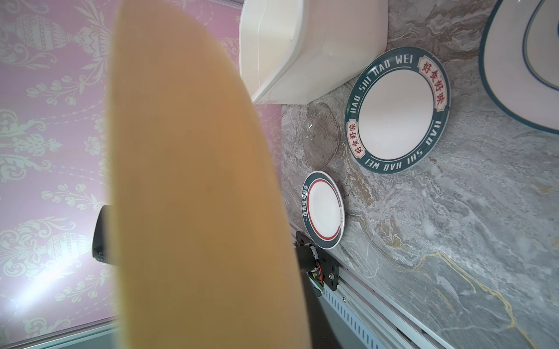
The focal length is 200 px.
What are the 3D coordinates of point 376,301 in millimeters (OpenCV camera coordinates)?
(179, 231, 369)

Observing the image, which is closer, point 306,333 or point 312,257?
point 306,333

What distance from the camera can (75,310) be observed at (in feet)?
2.01

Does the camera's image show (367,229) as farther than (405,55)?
Yes

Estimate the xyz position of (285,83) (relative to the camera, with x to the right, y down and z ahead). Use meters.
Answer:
(0.008, -0.140, 0.340)

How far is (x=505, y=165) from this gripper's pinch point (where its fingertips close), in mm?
272

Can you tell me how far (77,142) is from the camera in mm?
570

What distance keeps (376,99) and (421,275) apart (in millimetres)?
271

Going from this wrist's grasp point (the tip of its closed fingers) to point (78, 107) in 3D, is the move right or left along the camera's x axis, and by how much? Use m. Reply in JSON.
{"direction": "left", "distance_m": 0.582}

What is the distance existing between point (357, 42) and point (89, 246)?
0.87m

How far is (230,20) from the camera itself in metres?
0.70

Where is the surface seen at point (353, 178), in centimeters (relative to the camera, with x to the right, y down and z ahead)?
(15.1, 1.7, 41.4)

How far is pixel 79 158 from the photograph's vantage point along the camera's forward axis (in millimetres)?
576

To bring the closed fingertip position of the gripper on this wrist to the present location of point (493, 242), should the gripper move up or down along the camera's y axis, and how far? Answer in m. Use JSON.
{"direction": "down", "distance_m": 0.026}

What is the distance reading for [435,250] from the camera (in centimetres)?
27.3

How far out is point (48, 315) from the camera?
588 mm

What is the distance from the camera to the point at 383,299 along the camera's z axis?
358 mm

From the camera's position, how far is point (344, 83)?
40.8 cm

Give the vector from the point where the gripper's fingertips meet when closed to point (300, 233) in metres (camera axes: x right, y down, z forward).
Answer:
(0.064, 0.137, 0.529)

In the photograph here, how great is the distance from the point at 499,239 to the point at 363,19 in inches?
12.32

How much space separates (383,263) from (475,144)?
0.743 ft

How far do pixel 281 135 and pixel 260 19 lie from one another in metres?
0.35

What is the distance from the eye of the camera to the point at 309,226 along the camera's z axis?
0.55 metres

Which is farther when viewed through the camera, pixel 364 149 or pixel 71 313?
pixel 71 313

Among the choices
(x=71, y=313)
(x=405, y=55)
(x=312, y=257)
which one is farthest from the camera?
(x=71, y=313)

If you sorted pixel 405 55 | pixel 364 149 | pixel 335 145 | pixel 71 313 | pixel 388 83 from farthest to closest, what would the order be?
pixel 71 313 > pixel 335 145 > pixel 364 149 > pixel 388 83 > pixel 405 55

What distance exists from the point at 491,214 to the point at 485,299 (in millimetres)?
94
